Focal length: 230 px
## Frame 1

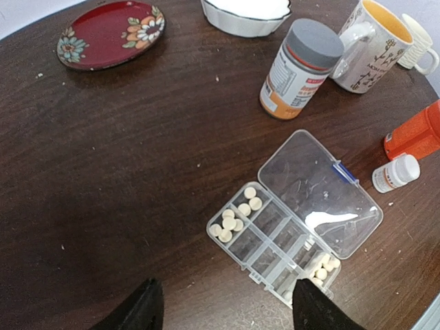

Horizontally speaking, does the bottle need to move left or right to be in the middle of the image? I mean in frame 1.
Left
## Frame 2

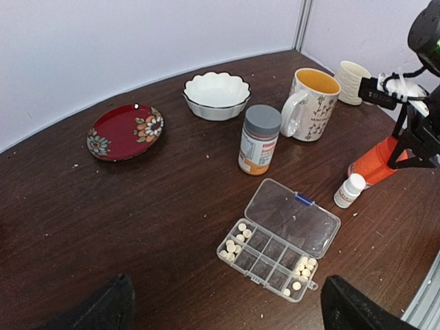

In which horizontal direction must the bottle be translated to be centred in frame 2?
Left
